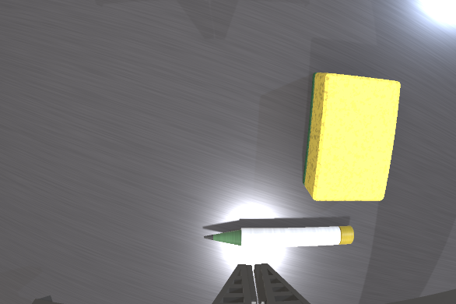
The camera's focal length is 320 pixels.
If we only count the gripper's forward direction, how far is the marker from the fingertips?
About 11.7 cm, forward only.

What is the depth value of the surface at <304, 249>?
Roughly 27.7 cm.

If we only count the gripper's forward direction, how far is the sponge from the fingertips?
Roughly 9.5 cm.

